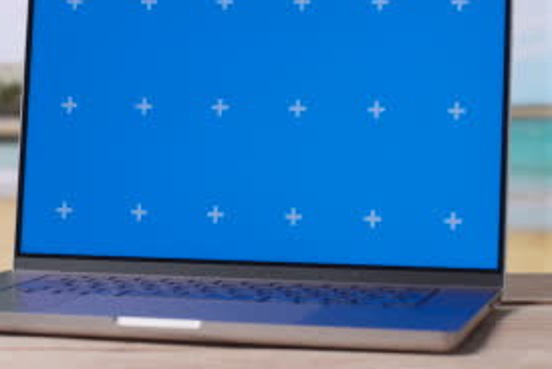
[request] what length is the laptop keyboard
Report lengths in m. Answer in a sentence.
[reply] End to end, the laptop keyboard spans about 0.28 m.
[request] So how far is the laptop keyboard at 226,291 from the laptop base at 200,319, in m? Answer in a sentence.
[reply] The Euclidean distance from the laptop keyboard at 226,291 to the laptop base at 200,319 measures 0.10 m.
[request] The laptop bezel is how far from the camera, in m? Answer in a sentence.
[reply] Judging by eye, the laptop bezel is 1.27 m from the camera.
